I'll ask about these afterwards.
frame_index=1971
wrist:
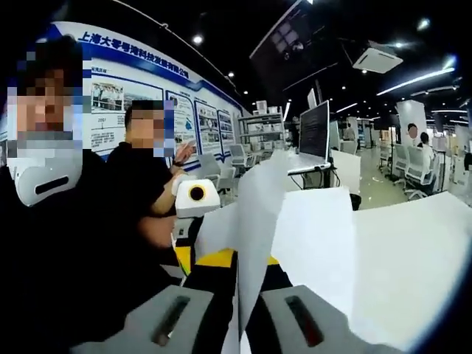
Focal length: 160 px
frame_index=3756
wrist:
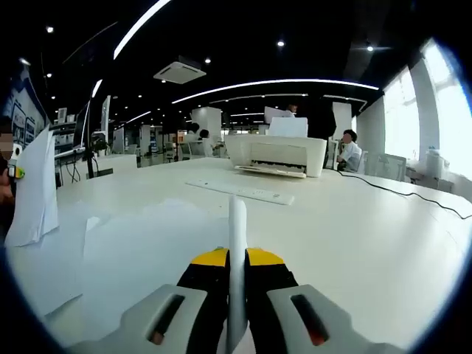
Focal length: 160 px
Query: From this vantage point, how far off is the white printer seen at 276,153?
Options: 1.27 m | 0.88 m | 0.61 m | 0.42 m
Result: 0.61 m
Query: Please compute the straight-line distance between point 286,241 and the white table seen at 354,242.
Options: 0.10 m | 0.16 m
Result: 0.10 m
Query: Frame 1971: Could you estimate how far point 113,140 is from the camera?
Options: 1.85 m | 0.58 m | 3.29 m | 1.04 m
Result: 1.04 m
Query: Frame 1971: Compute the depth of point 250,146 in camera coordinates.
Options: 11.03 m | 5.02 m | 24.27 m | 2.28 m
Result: 5.02 m
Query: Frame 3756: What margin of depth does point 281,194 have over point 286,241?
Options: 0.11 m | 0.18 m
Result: 0.18 m
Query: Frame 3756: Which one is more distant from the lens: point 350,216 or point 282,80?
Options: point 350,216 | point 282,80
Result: point 282,80
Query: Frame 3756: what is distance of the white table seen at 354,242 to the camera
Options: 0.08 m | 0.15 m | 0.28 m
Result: 0.15 m
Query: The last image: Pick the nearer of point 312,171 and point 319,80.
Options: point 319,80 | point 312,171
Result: point 312,171
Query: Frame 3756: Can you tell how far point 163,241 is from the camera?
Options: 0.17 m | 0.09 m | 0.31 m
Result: 0.17 m
